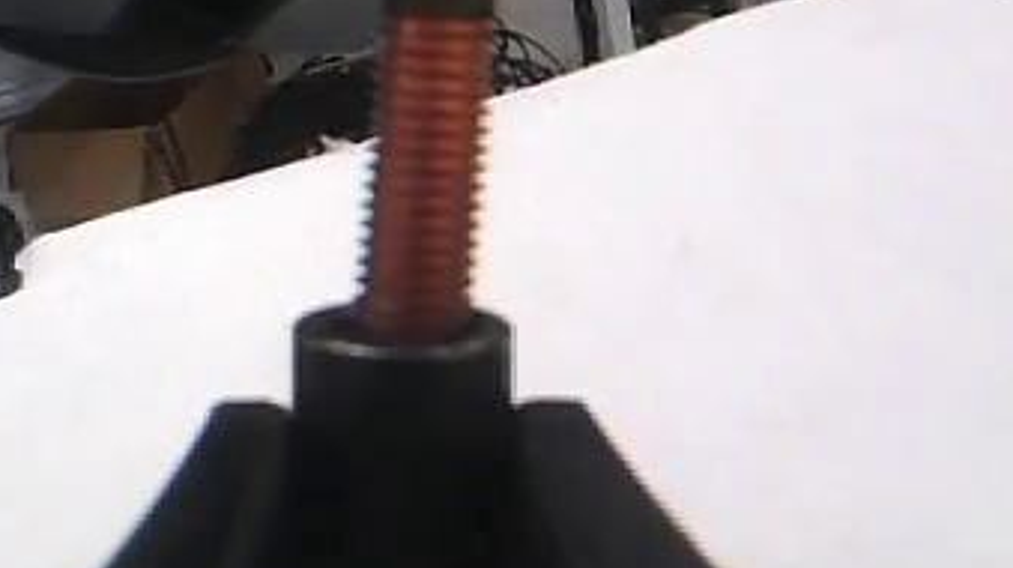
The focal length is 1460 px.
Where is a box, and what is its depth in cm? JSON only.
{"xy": [103, 150], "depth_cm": 202.0}
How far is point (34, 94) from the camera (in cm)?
292.9
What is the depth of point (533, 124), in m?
0.712
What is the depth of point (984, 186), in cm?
57.1
